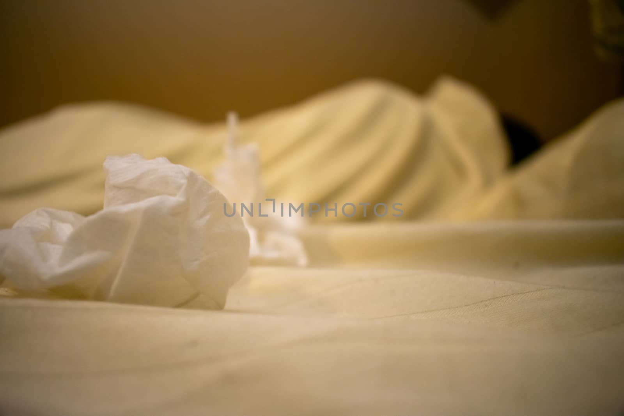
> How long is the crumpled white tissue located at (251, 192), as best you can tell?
4 inches
